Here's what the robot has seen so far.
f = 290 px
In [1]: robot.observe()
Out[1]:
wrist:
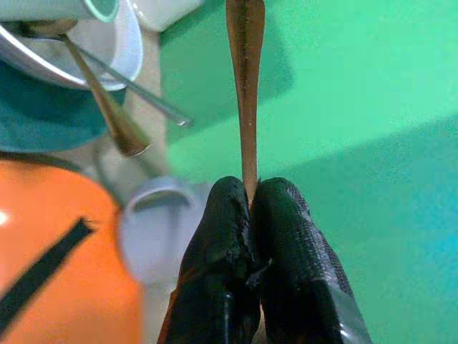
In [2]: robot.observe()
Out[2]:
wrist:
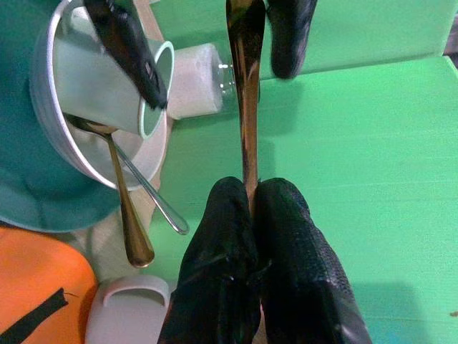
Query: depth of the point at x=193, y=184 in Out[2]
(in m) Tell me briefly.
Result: 0.402 metres, roughly.
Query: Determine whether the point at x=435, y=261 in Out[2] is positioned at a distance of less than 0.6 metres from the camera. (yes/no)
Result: yes
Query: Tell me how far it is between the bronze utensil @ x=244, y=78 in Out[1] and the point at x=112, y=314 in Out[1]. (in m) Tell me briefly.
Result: It's about 0.213 metres.
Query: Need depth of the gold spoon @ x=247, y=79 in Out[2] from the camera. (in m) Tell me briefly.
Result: Close to 0.107 metres.
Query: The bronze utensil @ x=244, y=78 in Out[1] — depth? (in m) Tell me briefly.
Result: 0.092 metres, roughly.
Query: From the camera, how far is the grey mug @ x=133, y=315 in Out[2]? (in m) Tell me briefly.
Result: 0.238 metres, roughly.
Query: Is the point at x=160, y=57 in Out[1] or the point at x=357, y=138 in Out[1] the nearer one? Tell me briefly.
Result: The point at x=357, y=138 in Out[1].
